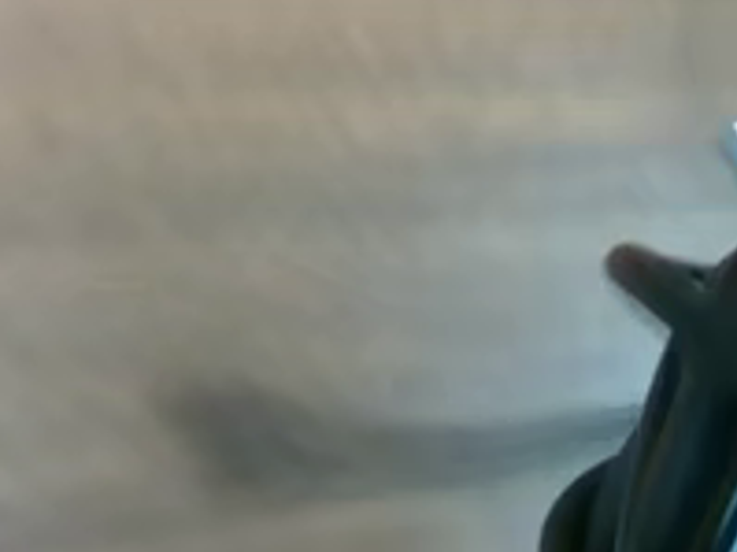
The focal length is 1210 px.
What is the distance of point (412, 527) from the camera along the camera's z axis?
0.29 metres

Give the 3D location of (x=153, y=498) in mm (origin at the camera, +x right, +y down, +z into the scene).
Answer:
(-43, 46, 270)

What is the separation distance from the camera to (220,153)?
0.28 m

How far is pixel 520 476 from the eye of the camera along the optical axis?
0.29 meters

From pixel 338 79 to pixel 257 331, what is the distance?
0.06m

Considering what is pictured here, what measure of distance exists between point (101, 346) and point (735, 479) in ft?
0.65

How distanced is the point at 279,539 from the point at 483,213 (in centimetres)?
9.1

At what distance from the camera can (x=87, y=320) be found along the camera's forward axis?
271mm

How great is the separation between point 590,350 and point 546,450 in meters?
0.03

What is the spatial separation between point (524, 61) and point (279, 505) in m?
0.13

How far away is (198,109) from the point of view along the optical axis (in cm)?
28.4

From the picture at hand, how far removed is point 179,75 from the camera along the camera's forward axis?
0.28 m

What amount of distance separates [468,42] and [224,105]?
64mm

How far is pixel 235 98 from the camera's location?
28.7 cm

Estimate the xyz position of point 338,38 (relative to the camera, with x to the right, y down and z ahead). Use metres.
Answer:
(-0.006, -0.057, 0.296)

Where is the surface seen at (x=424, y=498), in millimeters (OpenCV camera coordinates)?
(14, 52, 288)

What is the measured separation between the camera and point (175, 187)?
0.919 ft

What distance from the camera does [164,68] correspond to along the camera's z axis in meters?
0.28
